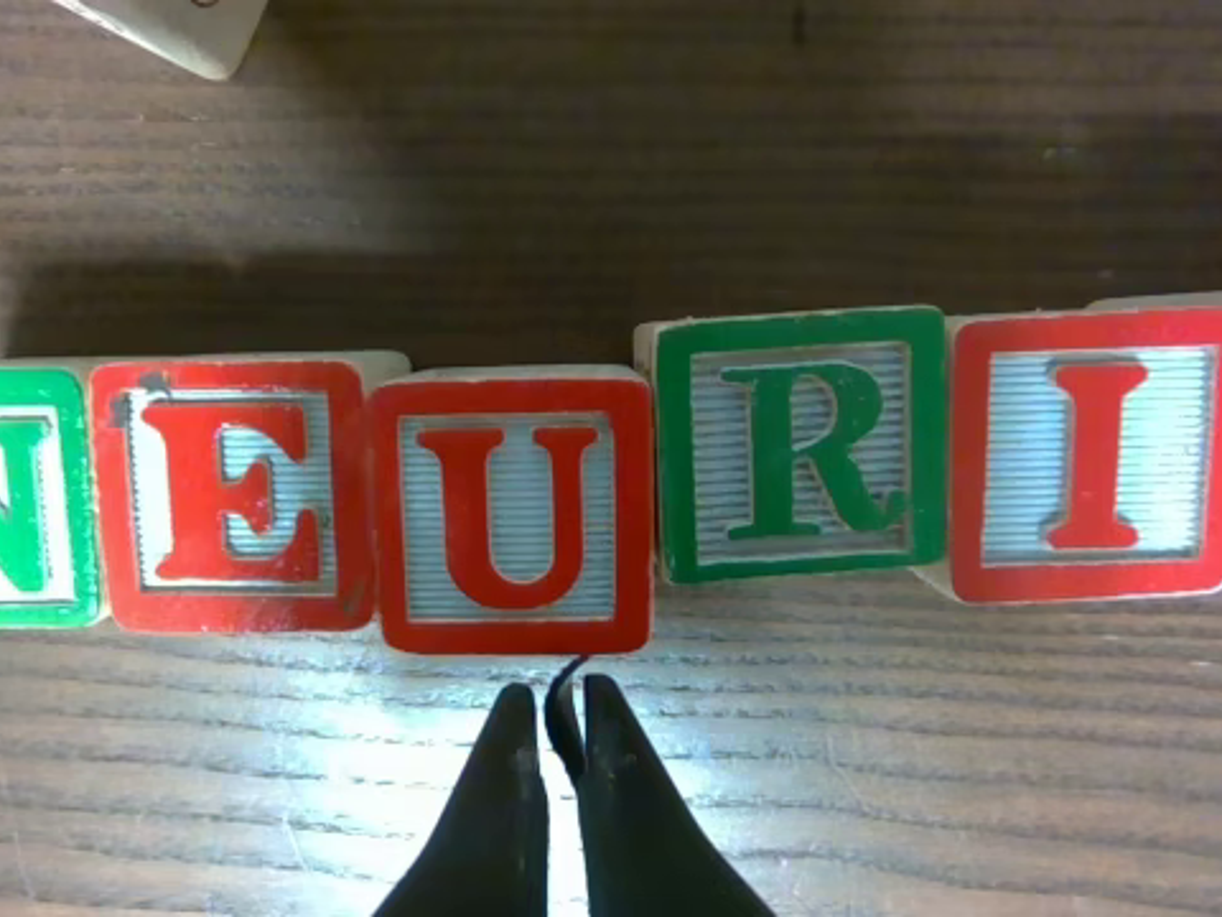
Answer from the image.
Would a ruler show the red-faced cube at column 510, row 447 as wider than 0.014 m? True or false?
True
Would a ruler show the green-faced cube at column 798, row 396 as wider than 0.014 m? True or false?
True
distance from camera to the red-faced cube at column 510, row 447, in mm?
87
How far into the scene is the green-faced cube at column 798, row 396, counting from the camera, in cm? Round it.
9
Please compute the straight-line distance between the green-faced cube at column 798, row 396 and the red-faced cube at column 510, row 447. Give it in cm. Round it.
3
